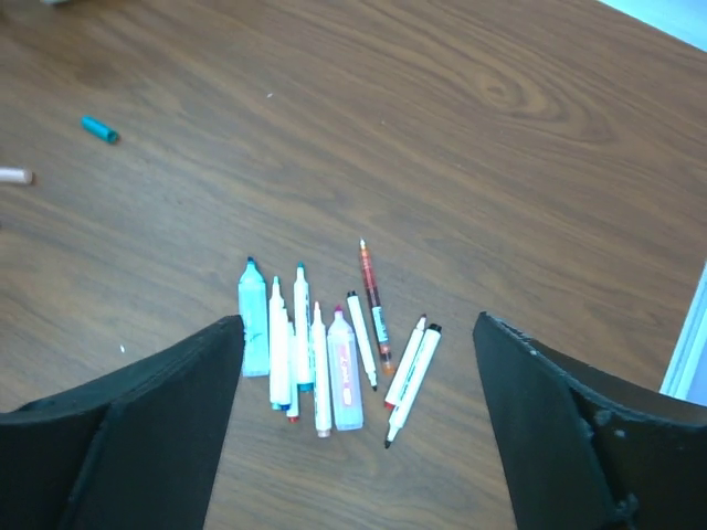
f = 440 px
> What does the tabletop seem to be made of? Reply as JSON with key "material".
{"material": "wood or wood-look laminate"}
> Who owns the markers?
Can't tell from the photo.
> Tell me the distance between the camera and the pens seen at <319, 364>. (Unit: cm) Use a full sentence.
From the viewpoint of this photo, the pens seen at <319, 364> are 36.5 cm away.
> please estimate depth for the spot seen at <371, 292>
(Unit: cm) Use a full sentence.
The range from the camera to the spot seen at <371, 292> is 38.3 cm.
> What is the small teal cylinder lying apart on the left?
It looks like a marker cap.
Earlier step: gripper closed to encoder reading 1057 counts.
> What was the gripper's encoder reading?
1057 counts
